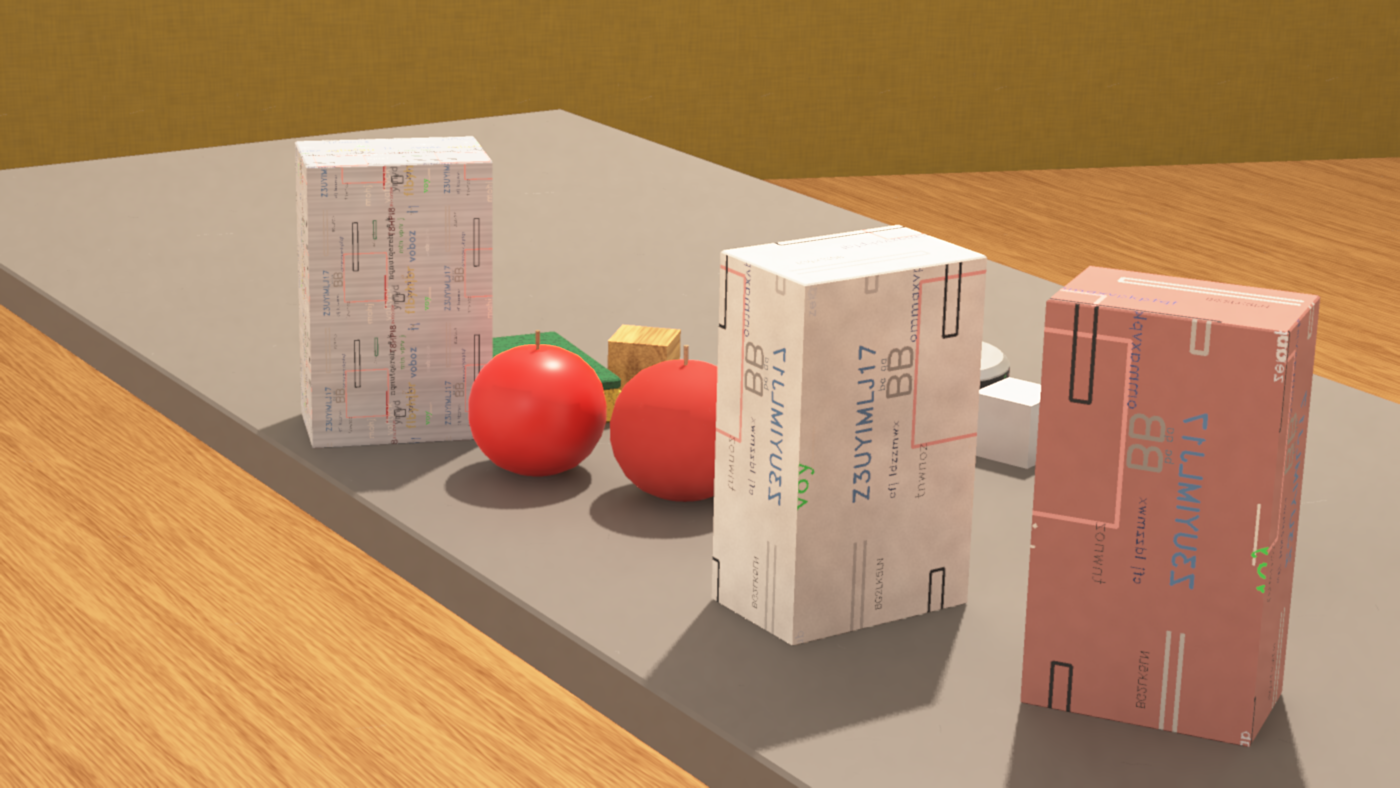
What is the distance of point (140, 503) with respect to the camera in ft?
10.83

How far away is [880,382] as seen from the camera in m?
1.19

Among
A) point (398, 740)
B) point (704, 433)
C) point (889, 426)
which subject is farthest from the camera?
point (398, 740)

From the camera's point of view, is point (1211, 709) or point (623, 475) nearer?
point (1211, 709)

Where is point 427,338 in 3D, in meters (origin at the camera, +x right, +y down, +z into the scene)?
(-0.146, -0.030, 1.437)

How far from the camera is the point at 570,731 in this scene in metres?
2.70

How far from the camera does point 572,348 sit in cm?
154.1

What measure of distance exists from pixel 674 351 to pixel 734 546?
1.083 ft

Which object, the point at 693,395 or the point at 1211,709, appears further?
the point at 693,395

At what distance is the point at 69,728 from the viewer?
8.789ft

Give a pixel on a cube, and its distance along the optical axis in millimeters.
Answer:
(1009, 422), 1437 millimeters

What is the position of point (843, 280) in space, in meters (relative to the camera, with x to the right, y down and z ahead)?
(0.062, -0.049, 1.158)

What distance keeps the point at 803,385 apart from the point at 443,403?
343 mm

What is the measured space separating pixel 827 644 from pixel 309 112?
3737mm

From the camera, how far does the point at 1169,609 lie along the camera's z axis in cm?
110.5

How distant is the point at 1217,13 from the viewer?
5.19 metres

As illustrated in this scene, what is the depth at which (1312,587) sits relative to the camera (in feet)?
4.20

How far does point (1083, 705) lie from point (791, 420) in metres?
0.18
